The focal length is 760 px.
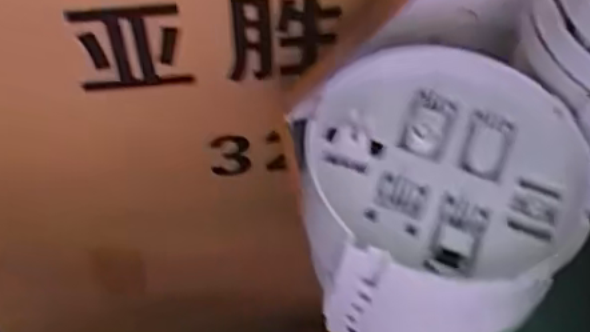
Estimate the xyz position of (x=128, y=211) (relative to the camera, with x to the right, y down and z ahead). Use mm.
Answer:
(-117, 32, 533)

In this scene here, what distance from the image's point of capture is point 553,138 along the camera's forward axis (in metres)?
0.308

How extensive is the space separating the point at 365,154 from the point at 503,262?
0.213 ft

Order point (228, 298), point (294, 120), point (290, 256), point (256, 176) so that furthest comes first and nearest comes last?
point (228, 298) → point (290, 256) → point (256, 176) → point (294, 120)

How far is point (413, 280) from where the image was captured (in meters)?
0.263

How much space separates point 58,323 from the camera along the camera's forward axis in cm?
70.8

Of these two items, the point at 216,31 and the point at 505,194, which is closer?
the point at 505,194

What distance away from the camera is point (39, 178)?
49.9 centimetres

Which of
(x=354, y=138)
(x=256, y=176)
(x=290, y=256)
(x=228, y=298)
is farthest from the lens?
(x=228, y=298)

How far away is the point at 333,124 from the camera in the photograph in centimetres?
30.2

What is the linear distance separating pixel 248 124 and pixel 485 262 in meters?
0.244

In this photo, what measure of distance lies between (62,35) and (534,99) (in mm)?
249

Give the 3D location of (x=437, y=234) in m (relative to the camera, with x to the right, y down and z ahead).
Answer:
(0.052, 0.025, 0.280)

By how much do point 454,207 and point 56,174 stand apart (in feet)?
0.992

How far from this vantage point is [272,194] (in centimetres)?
54.8

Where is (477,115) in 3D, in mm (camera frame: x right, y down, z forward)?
(73, -20, 312)

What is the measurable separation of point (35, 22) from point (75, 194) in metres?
0.143

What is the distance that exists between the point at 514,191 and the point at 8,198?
35.1 centimetres

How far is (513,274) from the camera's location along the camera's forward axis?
262mm

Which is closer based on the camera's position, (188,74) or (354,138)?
(354,138)

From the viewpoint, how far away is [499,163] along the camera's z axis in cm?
30.1

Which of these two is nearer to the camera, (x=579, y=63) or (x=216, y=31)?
(x=579, y=63)

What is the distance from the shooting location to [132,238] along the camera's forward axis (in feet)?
1.820
